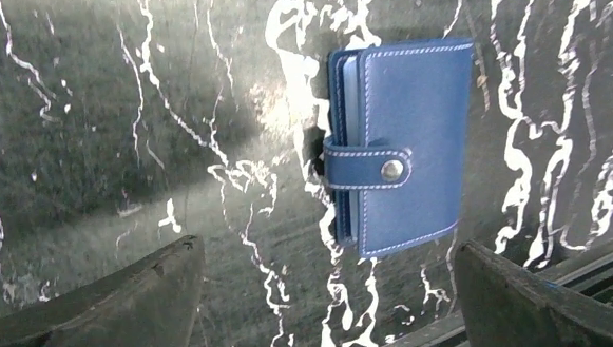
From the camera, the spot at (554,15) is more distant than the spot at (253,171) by 4.9 centimetres.
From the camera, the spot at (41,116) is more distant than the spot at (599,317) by 9.5 centimetres.
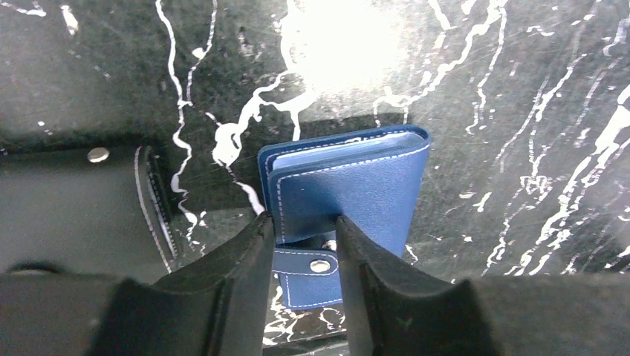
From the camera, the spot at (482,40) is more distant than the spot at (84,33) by 3.3 centimetres.
